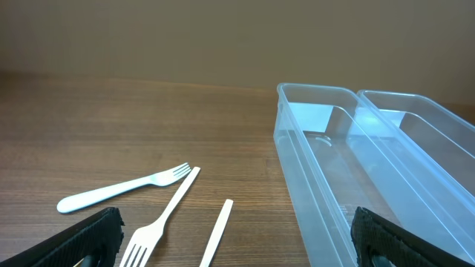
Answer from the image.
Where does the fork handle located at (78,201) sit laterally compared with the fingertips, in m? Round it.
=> left: 0.19 metres
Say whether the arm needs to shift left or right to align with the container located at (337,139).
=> right
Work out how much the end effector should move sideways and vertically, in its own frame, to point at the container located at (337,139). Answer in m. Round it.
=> right: 0.19 metres / down: 0.13 metres
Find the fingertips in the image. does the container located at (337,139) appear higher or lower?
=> higher
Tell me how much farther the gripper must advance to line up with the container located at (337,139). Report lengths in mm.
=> 328 millimetres
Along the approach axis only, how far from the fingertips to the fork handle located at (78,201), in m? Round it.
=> 0.15 metres
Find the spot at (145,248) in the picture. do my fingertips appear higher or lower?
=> higher
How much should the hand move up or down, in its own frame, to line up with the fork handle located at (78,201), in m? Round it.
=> down: 0.12 metres
